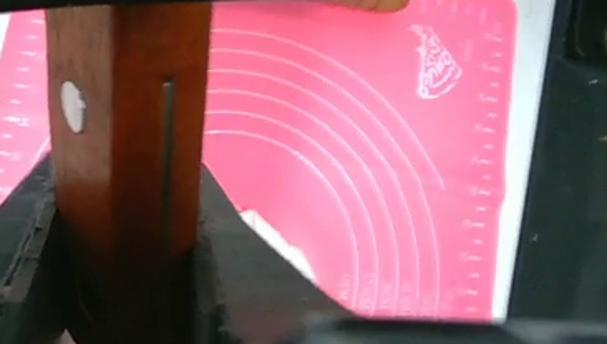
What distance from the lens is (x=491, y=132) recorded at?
18.05 inches

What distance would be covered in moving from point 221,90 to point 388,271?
13.9cm

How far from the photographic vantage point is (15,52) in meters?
0.375

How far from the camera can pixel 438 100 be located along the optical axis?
17.74 inches

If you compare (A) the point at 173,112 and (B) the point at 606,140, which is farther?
(B) the point at 606,140

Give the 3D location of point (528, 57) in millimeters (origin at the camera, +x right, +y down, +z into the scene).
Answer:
(136, -72, 472)

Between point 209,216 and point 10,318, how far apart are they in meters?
0.042

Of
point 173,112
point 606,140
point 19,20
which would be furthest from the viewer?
point 606,140

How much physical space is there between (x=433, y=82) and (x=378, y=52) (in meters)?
0.038

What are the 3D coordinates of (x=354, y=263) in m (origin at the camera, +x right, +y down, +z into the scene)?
(0.026, 0.050, 0.423)

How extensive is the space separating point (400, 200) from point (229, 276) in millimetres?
354

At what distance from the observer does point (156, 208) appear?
91 millimetres

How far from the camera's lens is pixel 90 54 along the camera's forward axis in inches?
3.20

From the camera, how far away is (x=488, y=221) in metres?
0.451

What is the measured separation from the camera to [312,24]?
43.1 centimetres

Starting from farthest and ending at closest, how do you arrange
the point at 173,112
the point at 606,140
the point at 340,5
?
the point at 606,140
the point at 340,5
the point at 173,112

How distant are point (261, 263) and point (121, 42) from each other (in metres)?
0.032

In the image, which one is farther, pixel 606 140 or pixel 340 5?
pixel 606 140

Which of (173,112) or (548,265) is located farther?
(548,265)

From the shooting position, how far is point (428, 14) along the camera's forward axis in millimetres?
456

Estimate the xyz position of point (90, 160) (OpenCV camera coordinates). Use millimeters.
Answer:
(-27, -1, 90)

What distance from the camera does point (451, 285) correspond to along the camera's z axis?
1.442 feet

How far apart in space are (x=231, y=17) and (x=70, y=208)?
0.329m
